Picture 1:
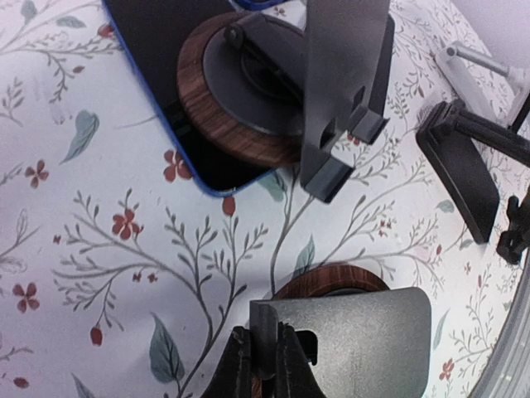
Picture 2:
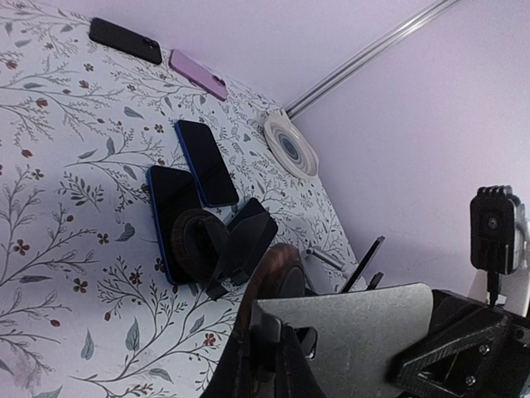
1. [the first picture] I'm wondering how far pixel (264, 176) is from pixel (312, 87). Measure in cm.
approximately 6.1cm
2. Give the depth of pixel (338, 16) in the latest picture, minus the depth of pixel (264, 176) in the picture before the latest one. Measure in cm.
44.0cm
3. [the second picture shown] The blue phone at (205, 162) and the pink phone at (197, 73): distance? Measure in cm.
approximately 23.8cm
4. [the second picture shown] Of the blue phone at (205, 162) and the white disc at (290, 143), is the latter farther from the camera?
yes
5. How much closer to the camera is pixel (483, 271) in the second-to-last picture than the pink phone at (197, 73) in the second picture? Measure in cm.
34.2cm
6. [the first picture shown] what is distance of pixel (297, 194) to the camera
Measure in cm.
approximately 13.9cm
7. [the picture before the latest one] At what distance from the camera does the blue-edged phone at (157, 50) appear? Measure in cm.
approximately 12.2cm
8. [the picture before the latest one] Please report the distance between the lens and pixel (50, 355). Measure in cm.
approximately 8.3cm
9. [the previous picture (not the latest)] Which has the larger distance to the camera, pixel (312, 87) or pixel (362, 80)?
pixel (362, 80)
